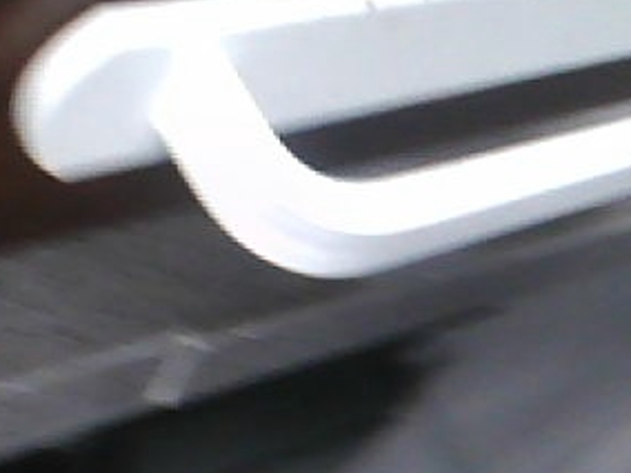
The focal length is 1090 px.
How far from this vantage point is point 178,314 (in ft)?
1.053

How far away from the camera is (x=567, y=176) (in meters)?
0.169

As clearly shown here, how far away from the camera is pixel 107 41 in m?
0.135

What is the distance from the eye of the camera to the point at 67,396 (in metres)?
0.302

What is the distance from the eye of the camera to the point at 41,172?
0.158 meters

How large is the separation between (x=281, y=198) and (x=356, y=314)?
217 mm

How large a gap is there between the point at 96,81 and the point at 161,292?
188 mm

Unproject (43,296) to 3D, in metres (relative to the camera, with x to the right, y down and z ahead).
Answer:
(-0.077, 0.017, 0.303)

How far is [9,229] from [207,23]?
0.050 m

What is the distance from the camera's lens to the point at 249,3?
0.483 ft

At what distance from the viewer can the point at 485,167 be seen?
16.1cm

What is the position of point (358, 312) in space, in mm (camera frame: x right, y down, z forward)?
(14, 24, 356)

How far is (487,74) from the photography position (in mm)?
201

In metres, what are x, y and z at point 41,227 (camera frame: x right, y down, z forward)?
(-0.044, -0.001, 0.172)

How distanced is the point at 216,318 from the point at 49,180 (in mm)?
169

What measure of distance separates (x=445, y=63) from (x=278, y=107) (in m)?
0.035

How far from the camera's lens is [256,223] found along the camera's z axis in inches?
5.82
